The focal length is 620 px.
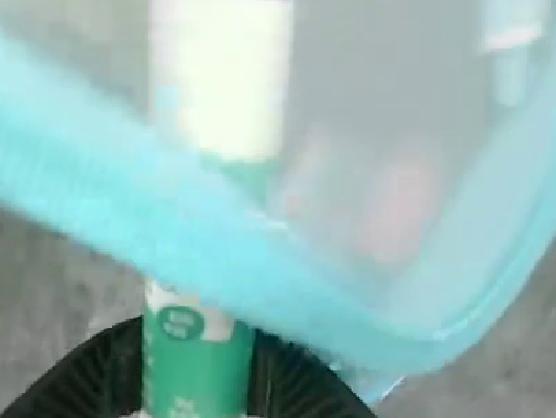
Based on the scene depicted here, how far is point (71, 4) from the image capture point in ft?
0.518

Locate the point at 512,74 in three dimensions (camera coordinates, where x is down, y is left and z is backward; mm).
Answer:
(-36, -62, -172)

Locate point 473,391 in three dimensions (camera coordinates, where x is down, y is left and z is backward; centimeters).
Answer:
(6.3, -6.7, -21.4)

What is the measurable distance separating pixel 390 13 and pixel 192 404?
0.110 m

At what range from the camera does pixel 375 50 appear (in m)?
0.168

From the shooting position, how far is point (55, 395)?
0.098m

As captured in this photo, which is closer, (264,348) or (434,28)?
(264,348)

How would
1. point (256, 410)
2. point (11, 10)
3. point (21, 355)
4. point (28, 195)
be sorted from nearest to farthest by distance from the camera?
point (28, 195) < point (256, 410) < point (11, 10) < point (21, 355)

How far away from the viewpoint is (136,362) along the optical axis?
0.115 m

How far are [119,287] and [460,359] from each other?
0.376 feet

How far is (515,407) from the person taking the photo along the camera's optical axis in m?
0.219

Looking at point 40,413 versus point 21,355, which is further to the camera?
point 21,355

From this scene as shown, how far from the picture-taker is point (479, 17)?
16.6 cm

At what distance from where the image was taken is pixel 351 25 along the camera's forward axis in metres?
0.165

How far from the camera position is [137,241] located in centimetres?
9.5

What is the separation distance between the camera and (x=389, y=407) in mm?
215

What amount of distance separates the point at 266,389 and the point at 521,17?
117 mm

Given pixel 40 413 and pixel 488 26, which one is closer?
pixel 40 413

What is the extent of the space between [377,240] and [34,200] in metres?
0.120

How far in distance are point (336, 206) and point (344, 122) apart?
0.025m

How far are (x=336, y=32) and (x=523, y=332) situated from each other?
0.115 meters

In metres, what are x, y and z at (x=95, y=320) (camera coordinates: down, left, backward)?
(0.036, 0.059, -0.195)

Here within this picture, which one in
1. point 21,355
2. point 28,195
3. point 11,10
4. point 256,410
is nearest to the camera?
point 28,195
